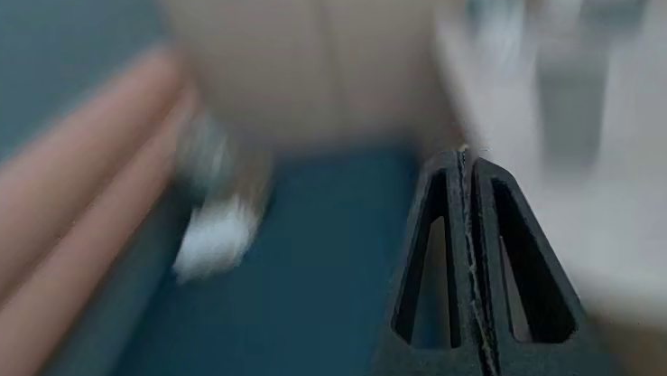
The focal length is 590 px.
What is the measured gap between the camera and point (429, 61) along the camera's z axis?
57.65 inches

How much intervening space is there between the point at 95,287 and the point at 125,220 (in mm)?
121

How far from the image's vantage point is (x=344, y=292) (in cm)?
98.8

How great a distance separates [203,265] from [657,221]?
839 mm

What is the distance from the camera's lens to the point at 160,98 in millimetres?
1177

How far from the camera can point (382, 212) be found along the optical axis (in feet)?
3.96

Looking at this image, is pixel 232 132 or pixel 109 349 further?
pixel 232 132

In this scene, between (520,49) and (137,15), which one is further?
(137,15)

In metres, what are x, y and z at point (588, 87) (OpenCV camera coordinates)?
(0.254, -0.101, 0.563)

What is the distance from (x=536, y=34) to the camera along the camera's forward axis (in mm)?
1107

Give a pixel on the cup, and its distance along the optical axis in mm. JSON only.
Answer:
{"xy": [572, 98], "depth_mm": 566}

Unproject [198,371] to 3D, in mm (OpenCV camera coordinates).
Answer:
(-194, 268, 888)

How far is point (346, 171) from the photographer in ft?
4.69

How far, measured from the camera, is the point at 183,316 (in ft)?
3.38

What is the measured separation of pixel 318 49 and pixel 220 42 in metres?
0.23

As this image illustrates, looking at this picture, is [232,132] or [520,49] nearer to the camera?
[520,49]

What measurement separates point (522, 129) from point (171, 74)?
0.77m

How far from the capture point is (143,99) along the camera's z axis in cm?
111.4
